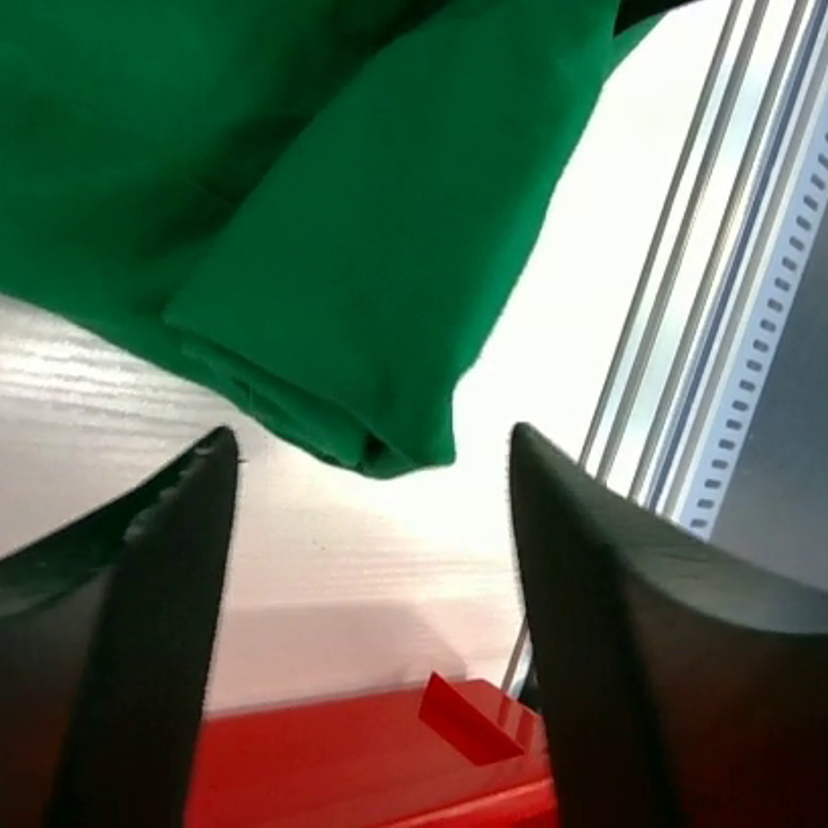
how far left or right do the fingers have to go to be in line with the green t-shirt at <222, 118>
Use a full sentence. With respect to the gripper tips, the lateral displacement of the green t-shirt at <222, 118> is 3.8 centimeters to the left.
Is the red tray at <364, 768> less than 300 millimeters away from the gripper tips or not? yes
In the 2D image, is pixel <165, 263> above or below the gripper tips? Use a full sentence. Pixel <165, 263> appears above the gripper tips in the 2D image.
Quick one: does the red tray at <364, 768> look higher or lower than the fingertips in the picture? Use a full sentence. In the picture, the red tray at <364, 768> appears lower than the fingertips.
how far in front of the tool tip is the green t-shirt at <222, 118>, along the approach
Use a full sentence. In the pointing direction, the distance still to close between the jaws and the green t-shirt at <222, 118> is 9.6 centimeters.
